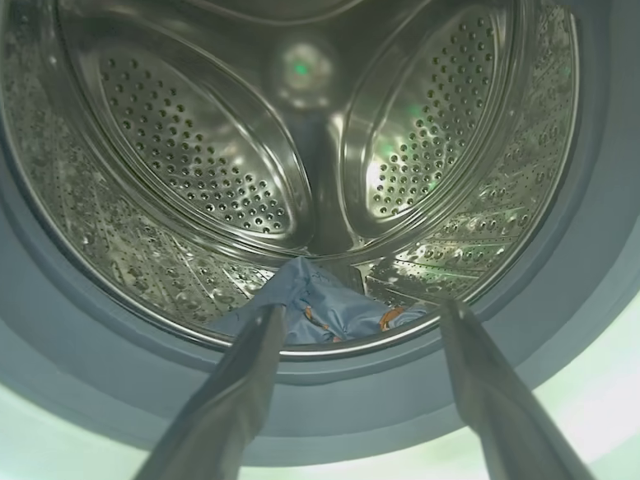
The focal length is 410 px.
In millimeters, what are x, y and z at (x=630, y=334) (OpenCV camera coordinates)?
(168, 52, 200)

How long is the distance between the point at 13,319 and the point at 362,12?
1.236ft

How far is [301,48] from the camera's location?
0.419m

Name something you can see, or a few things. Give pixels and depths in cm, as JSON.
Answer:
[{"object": "shiny perforated steel drum", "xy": [201, 158], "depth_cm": 46.4}]

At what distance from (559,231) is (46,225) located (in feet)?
0.862

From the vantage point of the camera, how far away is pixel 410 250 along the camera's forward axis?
0.491 metres

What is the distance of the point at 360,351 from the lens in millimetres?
284

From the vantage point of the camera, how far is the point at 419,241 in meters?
0.495

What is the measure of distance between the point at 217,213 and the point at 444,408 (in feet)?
1.142

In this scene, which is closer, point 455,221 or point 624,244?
point 624,244

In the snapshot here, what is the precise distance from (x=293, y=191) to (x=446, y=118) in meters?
0.199

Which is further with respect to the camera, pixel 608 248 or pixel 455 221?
pixel 455 221

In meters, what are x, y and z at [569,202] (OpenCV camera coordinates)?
(0.122, -0.019, 0.186)

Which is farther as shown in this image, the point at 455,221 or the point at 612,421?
the point at 455,221

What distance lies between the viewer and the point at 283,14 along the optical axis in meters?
0.400

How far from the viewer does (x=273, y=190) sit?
50.0 centimetres

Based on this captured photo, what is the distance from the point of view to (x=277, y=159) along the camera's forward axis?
0.483m

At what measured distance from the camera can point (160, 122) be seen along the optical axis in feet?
1.434
